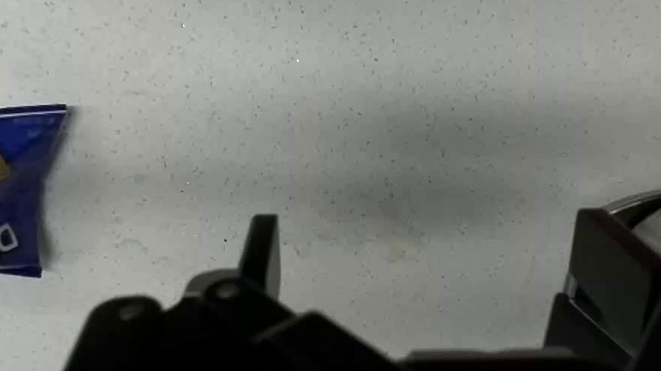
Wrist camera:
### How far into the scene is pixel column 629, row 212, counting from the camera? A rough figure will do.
0.51m or so.

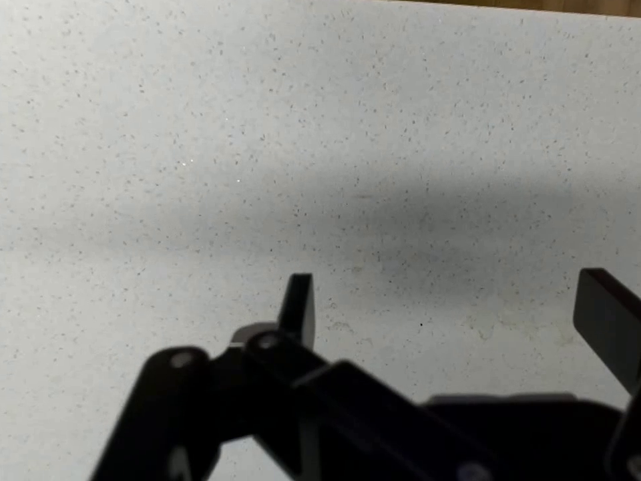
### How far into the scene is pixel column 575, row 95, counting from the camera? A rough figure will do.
0.41m or so.

